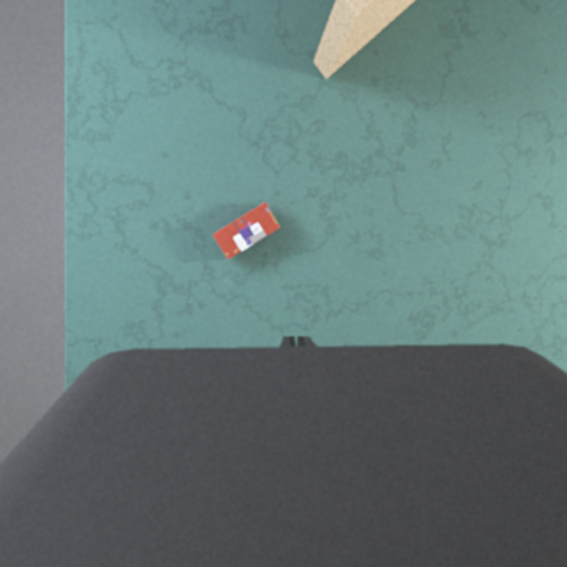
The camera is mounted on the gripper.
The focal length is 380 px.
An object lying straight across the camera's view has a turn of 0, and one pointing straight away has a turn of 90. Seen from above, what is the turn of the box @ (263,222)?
31°
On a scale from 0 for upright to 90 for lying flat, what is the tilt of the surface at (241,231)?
90°
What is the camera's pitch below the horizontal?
82°
